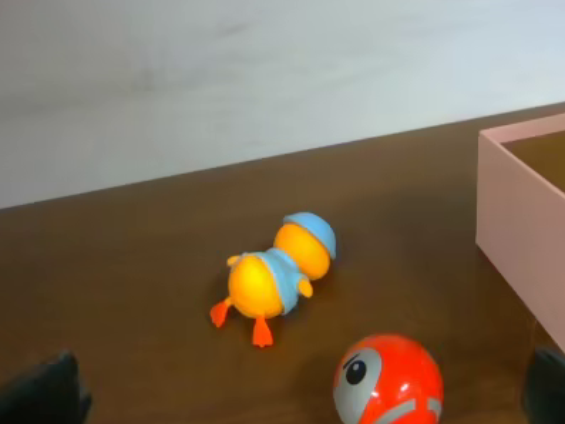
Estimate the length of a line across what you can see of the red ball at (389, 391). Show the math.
Actual size ≈ 5.4 cm
Endpoints: (335, 391), (441, 391)
Apparent size = 441 - 335 = 106 px
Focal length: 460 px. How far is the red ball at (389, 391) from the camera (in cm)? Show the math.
Depth = focal length · actual size / apparent size = 460 · 5.4 / 106 = 23.4 cm
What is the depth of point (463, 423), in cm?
25.7
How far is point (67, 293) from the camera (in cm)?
43.7
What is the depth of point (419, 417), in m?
0.227
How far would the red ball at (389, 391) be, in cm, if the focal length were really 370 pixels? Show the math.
Depth = focal length · actual size / apparent size = 370 · 5.4 / 106 = 18.8 cm
